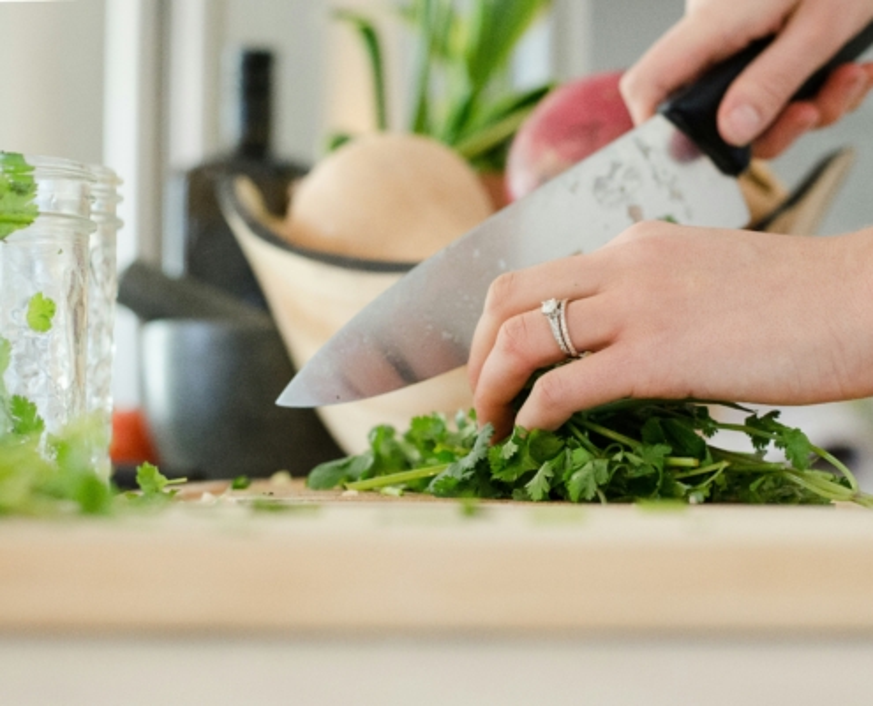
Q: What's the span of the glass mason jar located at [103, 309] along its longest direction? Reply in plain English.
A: Maybe 13 cm.
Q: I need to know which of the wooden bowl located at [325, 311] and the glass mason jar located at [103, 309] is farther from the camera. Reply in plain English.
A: I'd go with the wooden bowl.
